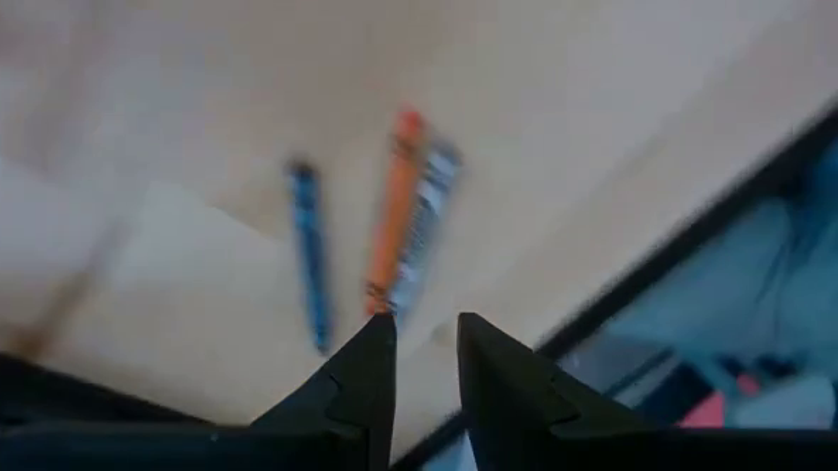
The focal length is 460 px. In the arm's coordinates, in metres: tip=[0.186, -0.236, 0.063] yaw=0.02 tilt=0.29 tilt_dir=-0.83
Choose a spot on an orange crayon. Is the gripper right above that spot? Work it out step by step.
Orange crayon: pixel (406, 170)
Spot straight below the gripper: (378, 203)
Error right in the image ≈ 0.010 m
Error up in the image ≈ 0.013 m
Image right, in the arm's axes = (cos(yaw), sin(yaw)) = (cos(0.02), sin(0.02)) = (1.000, 0.020)
Image up, in the arm's axes = (-sin(yaw), cos(yaw)) = (-0.020, 1.000)
Move = error right × image right + error up × image up = 0.010 × (1.000, 0.020) + 0.013 × (-0.020, 1.000) = (0.010, 0.013) m
Target = tip + move = (0.186, -0.236) + (0.010, 0.013) = (0.196, -0.223) m
Distance to move = √(0.010² + 0.013²) = 0.016 m
Lined up (within 0.02 m)? 0.016 < 0.02, so yes
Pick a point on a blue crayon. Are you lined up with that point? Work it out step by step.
Blue crayon: pixel (303, 174)
Spot straight below the gripper: (378, 203)
Error right in the image ≈ -0.027 m
Error up in the image ≈ 0.014 m
Image right, in the arm's axes = (cos(yaw), sin(yaw)) = (cos(0.02), sin(0.02)) = (1.000, 0.020)
Image up, in the arm's axes = (-sin(yaw), cos(yaw)) = (-0.020, 1.000)
Move = error right × image right + error up × image up = -0.027 × (1.000, 0.020) + 0.014 × (-0.020, 1.000) = (-0.027, 0.013) m
Target = tip + move = (0.186, -0.236) + (-0.027, 0.013) = (0.159, -0.223) m
Distance to move = √((-0.027)² + 0.013²) = 0.030 m
Lined up (within 0.02 m)? 0.030 ≥ 0.02, so no
